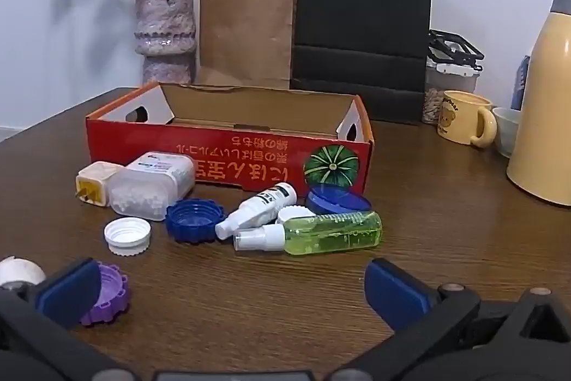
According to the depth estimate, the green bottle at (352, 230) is 34 centimeters from the camera.
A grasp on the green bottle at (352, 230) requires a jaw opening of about 3 centimeters.
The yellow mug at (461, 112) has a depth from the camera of 62 centimeters.
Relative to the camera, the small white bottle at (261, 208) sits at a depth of 37 centimeters.
